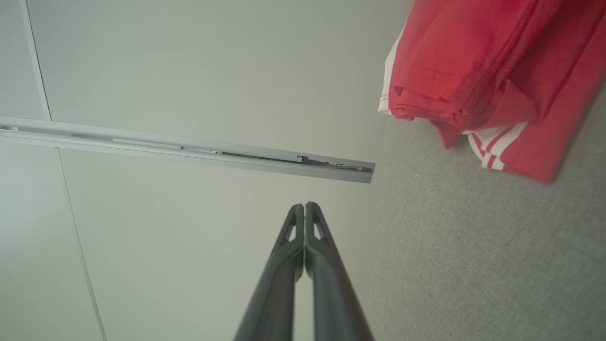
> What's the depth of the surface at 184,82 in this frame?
Approximately 525 mm.
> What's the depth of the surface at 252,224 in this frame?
Approximately 672 mm.
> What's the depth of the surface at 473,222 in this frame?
Approximately 185 mm.
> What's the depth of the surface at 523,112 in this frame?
Approximately 134 mm.
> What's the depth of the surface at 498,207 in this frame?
Approximately 163 mm.
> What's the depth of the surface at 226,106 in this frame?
Approximately 551 mm.
